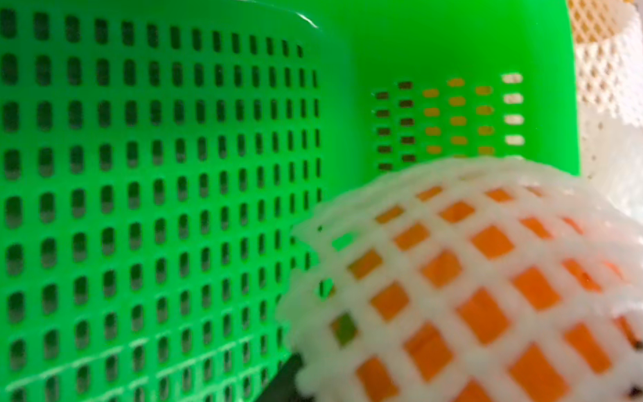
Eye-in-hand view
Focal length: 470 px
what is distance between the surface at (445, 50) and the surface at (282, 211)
8.6 cm
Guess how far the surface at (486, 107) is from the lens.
16.7 cm
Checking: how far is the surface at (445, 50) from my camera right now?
17.0 cm
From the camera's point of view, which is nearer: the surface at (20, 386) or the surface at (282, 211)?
the surface at (20, 386)
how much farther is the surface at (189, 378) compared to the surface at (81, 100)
3.0 cm
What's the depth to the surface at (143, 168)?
16.8 cm
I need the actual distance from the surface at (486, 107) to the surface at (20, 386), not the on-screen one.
15.4 cm
